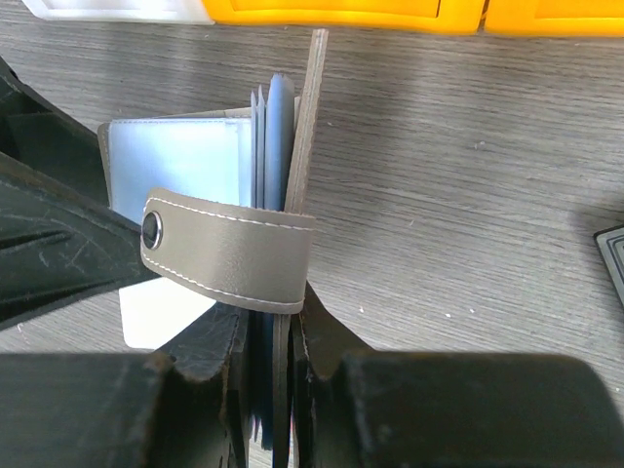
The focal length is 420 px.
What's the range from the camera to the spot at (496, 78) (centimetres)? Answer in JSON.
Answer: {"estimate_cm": 19.3}
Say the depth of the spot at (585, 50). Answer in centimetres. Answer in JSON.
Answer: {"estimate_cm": 18.1}
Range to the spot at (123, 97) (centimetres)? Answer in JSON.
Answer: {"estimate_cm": 26.1}
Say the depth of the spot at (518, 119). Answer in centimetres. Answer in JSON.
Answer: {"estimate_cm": 19.4}
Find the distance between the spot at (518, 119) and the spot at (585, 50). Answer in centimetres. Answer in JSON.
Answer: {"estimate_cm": 3.5}
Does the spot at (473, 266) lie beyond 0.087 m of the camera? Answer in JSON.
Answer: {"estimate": true}
